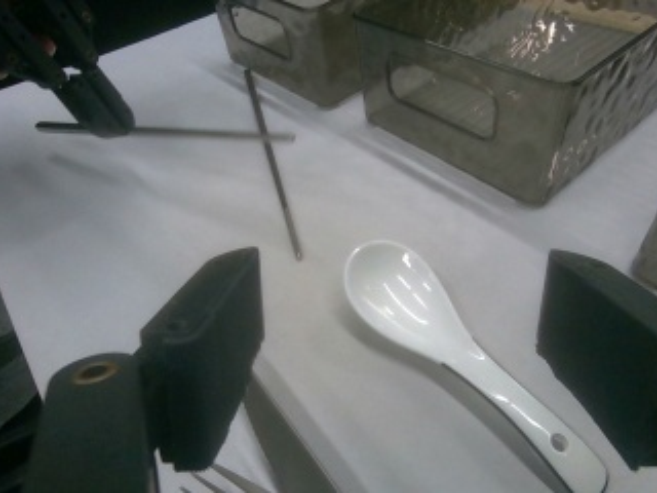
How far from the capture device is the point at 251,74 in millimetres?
412

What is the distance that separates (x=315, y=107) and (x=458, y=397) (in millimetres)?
255

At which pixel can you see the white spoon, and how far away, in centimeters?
(409, 298), 20.5 centimeters

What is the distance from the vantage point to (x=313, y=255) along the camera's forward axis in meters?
0.250

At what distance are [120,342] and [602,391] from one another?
21.8 centimetres

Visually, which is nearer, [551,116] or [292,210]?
[551,116]

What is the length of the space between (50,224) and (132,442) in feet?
0.981

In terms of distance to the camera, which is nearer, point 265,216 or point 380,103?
point 265,216

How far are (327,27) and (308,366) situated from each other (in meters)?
0.231

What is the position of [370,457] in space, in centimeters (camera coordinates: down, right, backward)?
(8.2, 1.7, -17.3)

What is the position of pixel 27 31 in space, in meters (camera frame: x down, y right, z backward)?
(-0.118, -0.165, -0.257)

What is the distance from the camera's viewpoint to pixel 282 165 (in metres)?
0.311

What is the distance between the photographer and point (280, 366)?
206 mm

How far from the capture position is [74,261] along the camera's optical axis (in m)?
0.276

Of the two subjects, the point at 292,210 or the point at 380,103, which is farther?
the point at 380,103

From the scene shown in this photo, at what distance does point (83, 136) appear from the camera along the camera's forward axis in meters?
0.375

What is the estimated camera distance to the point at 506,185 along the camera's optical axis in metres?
0.252

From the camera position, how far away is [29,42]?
0.842ft
